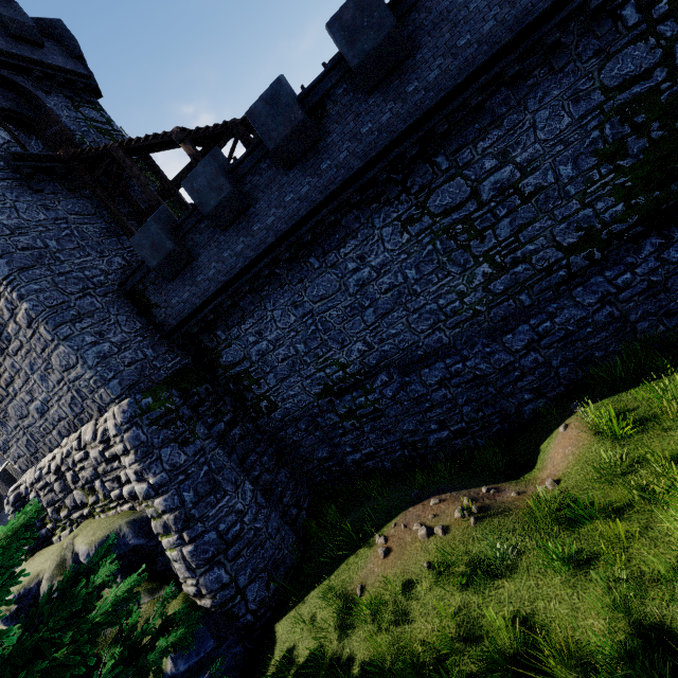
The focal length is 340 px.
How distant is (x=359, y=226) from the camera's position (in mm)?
11086

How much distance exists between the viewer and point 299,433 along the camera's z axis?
14.5 metres

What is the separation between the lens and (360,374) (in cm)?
1310

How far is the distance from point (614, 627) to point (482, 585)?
87.9 inches

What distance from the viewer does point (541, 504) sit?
6.88 meters

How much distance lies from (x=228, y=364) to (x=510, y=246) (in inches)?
445

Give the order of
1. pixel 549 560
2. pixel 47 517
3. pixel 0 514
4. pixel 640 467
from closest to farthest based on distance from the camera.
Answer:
pixel 549 560 < pixel 640 467 < pixel 47 517 < pixel 0 514

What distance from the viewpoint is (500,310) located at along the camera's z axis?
11172mm

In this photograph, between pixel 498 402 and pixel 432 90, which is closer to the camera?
pixel 432 90

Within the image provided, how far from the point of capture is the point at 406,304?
11.7 m

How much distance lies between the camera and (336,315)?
40.7 ft

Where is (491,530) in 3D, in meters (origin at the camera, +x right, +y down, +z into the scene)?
(3.37, 4.23, 7.51)

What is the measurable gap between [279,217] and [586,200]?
9.06 meters

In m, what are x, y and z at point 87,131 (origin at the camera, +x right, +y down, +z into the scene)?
(-11.80, -9.71, 15.90)

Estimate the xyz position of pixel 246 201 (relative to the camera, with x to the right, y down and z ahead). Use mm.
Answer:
(-2942, -4354, 10758)

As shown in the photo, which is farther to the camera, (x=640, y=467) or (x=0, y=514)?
(x=0, y=514)

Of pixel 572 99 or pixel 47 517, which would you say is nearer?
pixel 572 99

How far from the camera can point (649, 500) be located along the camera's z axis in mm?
5980

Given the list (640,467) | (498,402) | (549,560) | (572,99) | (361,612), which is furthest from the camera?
(498,402)

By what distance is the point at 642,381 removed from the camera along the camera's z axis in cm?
863

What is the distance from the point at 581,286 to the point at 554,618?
8606 millimetres

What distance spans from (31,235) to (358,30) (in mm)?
12243

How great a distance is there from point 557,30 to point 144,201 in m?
17.1
